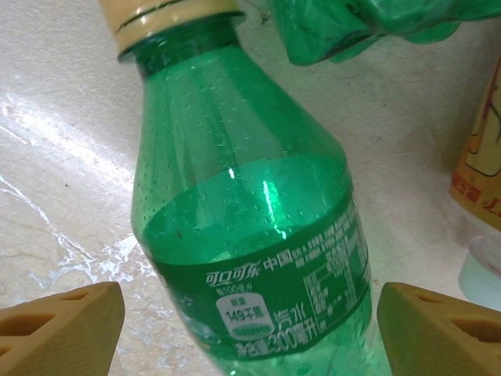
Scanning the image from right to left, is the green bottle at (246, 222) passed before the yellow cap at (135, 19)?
yes
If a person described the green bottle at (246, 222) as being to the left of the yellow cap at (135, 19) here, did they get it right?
no
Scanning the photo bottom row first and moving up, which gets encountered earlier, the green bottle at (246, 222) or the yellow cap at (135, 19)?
the green bottle
